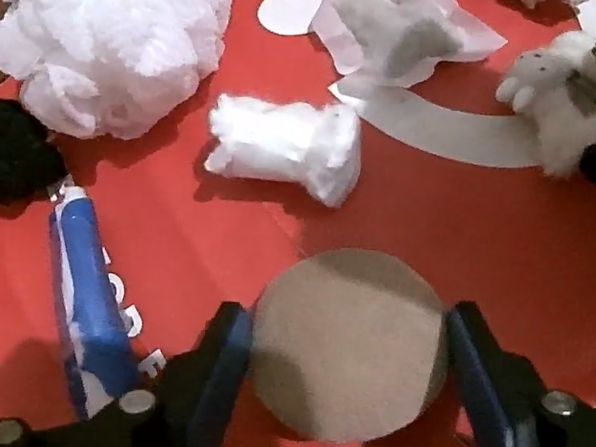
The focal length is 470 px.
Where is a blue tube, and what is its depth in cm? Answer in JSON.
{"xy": [94, 306], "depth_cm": 12.1}
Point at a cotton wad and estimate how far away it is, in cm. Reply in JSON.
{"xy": [285, 141], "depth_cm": 13.0}
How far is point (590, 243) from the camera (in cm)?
13.6
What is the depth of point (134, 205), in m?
0.15
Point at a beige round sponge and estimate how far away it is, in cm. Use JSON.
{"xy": [350, 344], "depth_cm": 11.3}
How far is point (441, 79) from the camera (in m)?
0.16
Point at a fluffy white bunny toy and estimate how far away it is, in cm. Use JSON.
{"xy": [568, 99], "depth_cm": 14.4}
